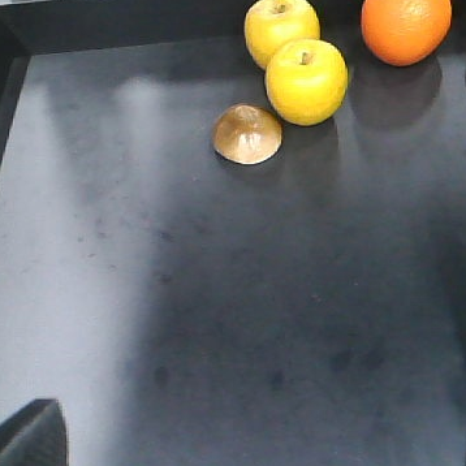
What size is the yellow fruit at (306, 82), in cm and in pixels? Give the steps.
Real size: about 8.1 cm
Endpoints: (306, 39), (306, 125)
Apparent size = 125 - 39 = 86 px
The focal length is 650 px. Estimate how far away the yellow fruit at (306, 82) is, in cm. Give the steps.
Depth = focal length * real size / apparent size = 650 * 8.1 / 86 = 61.2 cm
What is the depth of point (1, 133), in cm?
67.1
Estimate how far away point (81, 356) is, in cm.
52.0
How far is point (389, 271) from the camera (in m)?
0.55
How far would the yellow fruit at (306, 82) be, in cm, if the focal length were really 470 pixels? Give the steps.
Depth = focal length * real size / apparent size = 470 * 8.1 / 86 = 44.3 cm
